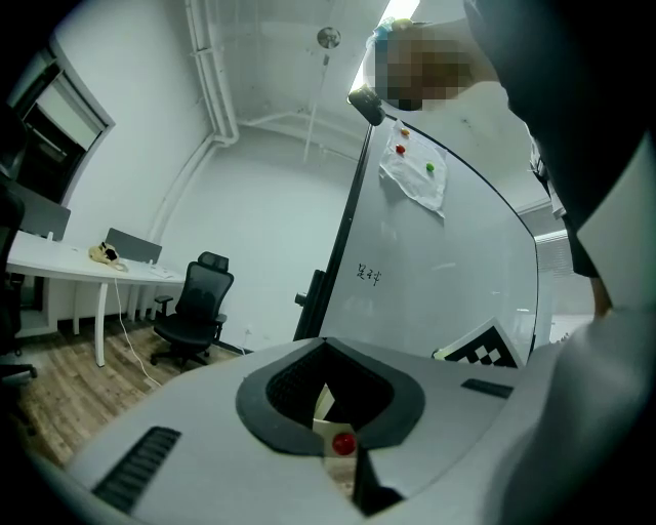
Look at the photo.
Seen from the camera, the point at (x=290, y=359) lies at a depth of 3.0 inches.
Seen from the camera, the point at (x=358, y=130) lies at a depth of 76.7 inches.
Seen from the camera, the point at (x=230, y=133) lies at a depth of 65.7 inches.
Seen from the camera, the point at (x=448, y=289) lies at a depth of 12.1 inches.
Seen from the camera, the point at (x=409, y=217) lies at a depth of 12.4 inches.
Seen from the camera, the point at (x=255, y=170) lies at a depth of 78.1 inches.
